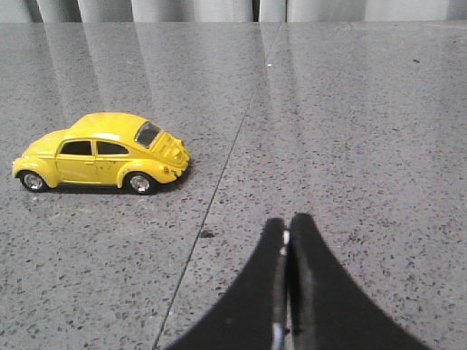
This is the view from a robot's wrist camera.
The span of the yellow beetle from edge to edge is 4.8 centimeters.
The estimate for the length of the yellow beetle is 10.0 centimeters.
